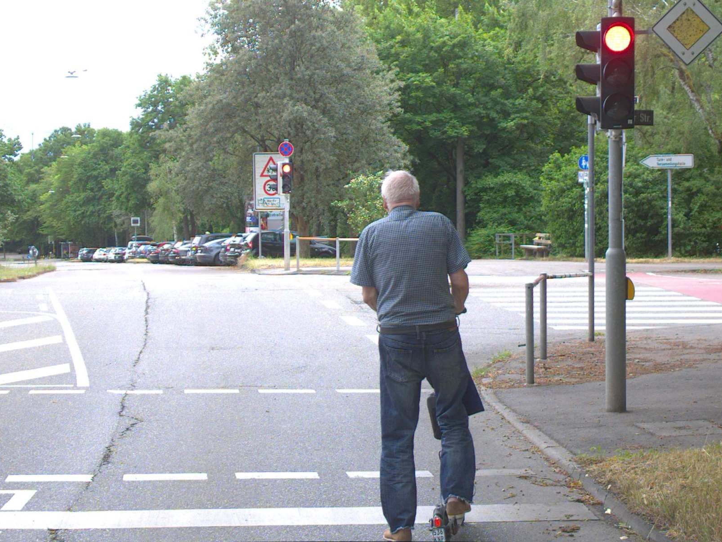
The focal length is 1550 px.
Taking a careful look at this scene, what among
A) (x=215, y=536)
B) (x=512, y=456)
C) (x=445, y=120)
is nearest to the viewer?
(x=215, y=536)

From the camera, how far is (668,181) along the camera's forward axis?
4194 centimetres

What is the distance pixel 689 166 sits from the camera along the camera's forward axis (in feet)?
137

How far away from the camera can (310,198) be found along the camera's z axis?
2087 inches

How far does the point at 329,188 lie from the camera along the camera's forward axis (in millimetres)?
52975

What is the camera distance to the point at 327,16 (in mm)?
52366

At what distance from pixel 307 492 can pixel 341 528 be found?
1.05 metres

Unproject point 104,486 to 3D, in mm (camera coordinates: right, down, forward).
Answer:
(-1539, 1286, 9293)

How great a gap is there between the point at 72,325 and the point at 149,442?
11036 millimetres

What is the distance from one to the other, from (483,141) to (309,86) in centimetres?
1174

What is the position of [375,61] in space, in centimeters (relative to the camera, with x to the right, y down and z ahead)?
(50, -701, 5202)

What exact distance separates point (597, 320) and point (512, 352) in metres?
5.54

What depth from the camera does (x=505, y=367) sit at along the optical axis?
16.9 m

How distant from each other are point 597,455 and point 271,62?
42.3 m

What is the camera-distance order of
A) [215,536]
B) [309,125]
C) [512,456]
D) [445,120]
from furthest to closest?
[445,120]
[309,125]
[512,456]
[215,536]

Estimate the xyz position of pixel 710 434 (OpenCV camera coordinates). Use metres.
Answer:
(2.49, 1.16, 11.03)

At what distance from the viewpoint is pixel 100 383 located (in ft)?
49.2

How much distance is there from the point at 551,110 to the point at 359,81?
1233 cm

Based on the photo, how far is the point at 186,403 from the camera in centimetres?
1367

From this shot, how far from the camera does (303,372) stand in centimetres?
1618

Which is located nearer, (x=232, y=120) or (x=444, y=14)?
(x=232, y=120)

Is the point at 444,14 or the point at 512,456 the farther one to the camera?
the point at 444,14

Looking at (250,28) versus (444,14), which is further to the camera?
(444,14)
